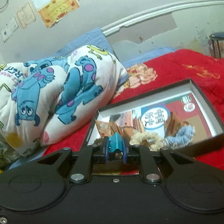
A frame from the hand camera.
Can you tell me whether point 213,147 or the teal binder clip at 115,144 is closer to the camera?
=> teal binder clip at 115,144
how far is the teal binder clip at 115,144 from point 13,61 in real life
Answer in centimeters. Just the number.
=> 155.4
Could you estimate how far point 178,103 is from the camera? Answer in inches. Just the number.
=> 11.9
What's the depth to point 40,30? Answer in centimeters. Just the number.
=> 92.1
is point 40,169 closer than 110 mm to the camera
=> Yes.
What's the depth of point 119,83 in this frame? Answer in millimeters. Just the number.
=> 586
